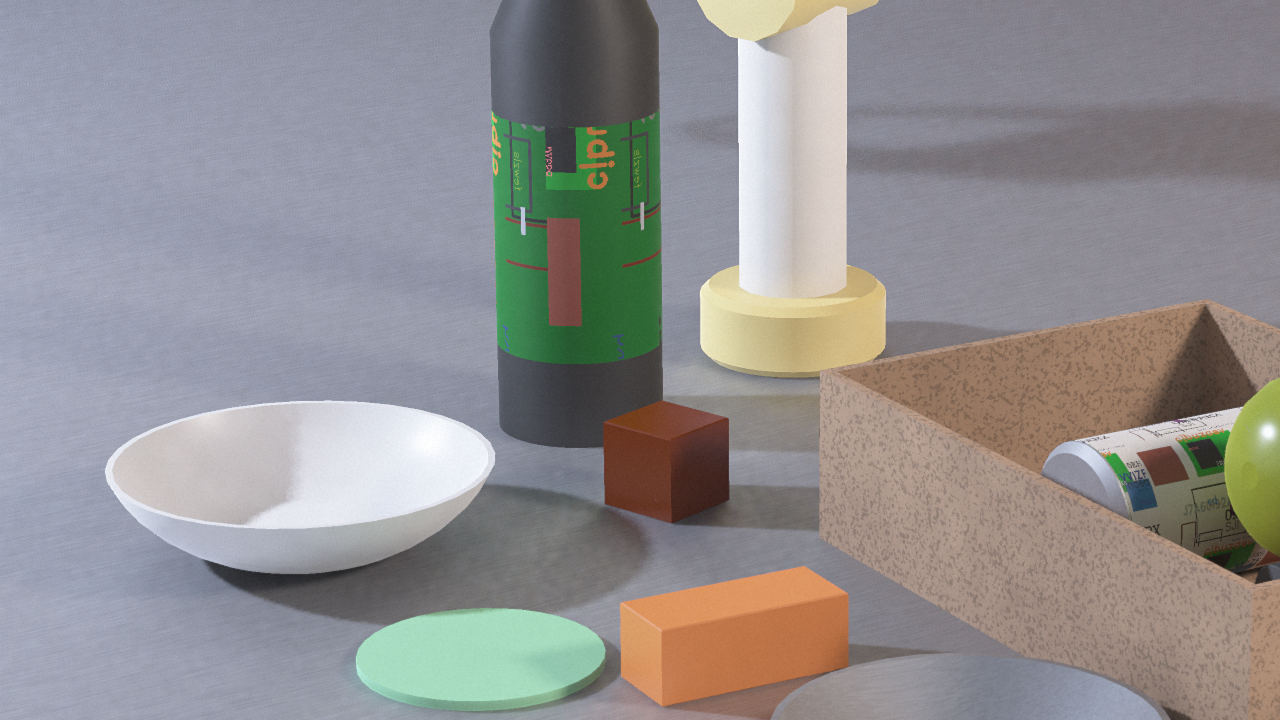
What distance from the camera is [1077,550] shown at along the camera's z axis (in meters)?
1.547

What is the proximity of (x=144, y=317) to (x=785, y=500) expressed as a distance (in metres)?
0.423

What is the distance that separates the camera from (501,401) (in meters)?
1.861

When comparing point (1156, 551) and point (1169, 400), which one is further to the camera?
point (1169, 400)

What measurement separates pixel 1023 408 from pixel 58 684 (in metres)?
0.442

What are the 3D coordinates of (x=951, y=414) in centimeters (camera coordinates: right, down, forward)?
(13.3, 2.3, 173.3)

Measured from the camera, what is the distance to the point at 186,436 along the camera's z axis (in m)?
1.767

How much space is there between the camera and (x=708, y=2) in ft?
6.252

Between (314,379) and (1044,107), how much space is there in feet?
2.127

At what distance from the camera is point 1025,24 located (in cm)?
263.6

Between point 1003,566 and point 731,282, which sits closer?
point 1003,566

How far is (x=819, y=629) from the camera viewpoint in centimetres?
157.2

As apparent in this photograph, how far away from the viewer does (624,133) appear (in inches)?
70.94

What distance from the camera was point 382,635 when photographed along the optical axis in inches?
63.45

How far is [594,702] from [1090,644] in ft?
0.627

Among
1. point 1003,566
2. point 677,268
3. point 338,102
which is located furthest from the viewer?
point 338,102

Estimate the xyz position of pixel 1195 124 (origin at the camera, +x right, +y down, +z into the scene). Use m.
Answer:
(0.327, -0.139, 2.383)

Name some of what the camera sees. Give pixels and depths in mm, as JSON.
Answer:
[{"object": "coaster", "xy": [480, 659], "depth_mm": 1586}]
